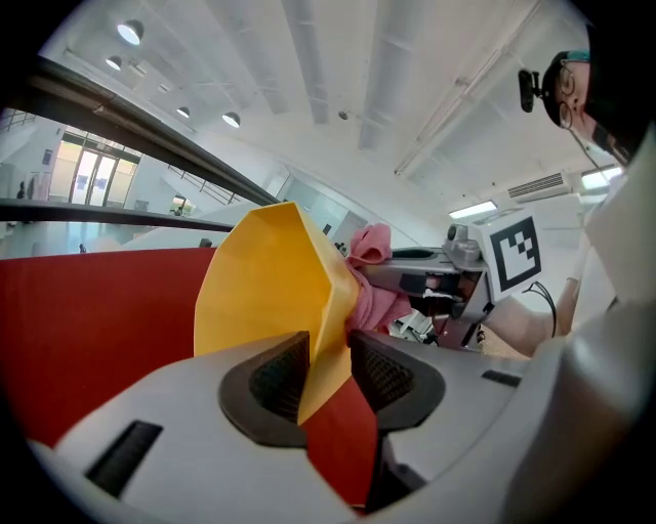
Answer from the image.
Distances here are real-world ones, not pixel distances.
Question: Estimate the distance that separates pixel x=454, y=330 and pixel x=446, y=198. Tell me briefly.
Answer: Straight-line distance, pixel x=454, y=330 to pixel x=446, y=198: 4.78 meters.

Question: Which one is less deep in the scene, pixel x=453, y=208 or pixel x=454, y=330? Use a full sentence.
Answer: Looking at pixel x=453, y=208 and pixel x=454, y=330, the camera sits closer to pixel x=454, y=330.

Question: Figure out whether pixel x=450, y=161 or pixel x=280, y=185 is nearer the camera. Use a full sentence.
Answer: Comparing pixel x=280, y=185 with pixel x=450, y=161, the nearer to the camera is pixel x=450, y=161.

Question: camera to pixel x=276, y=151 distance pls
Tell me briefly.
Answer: Along the camera's viewing axis, pixel x=276, y=151 is 3.84 meters out.

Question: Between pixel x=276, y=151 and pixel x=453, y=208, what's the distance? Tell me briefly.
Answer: The distance of pixel x=276, y=151 from pixel x=453, y=208 is about 5.29 meters.

